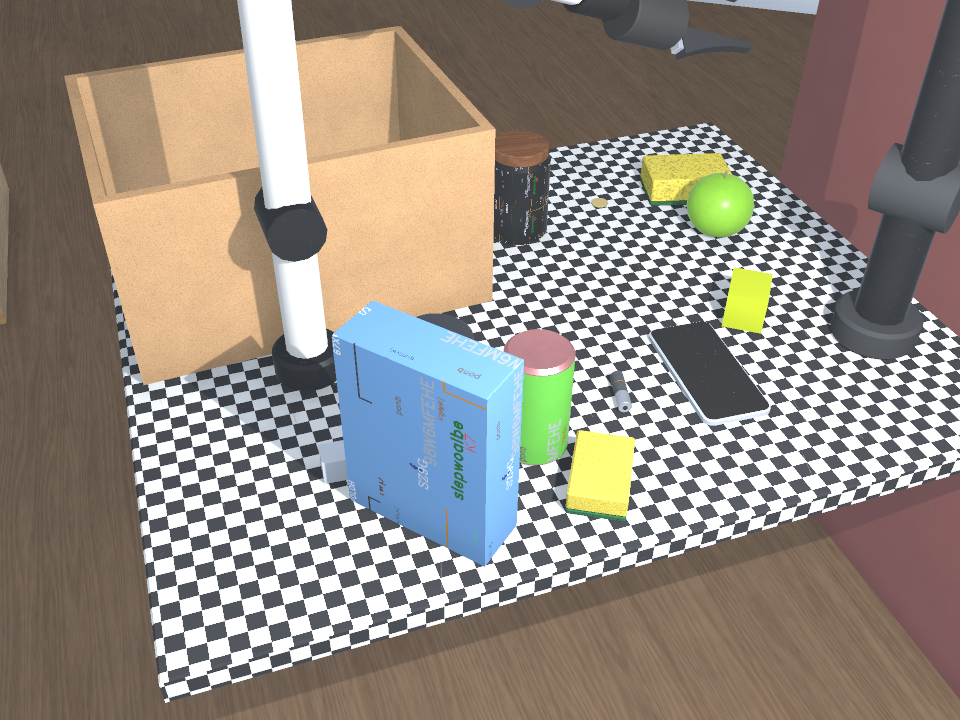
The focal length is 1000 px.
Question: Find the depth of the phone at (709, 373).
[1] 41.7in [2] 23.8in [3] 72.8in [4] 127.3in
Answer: [1] 41.7in

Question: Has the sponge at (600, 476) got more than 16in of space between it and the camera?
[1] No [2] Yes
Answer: [2] Yes

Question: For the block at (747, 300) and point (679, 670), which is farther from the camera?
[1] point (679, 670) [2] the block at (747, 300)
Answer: [1] point (679, 670)

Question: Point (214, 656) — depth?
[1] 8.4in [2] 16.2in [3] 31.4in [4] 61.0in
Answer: [3] 31.4in

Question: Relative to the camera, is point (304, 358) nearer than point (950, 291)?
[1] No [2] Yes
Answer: [2] Yes

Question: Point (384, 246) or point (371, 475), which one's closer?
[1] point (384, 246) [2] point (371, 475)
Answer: [2] point (371, 475)

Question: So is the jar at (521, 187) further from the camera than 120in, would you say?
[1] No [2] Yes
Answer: [1] No

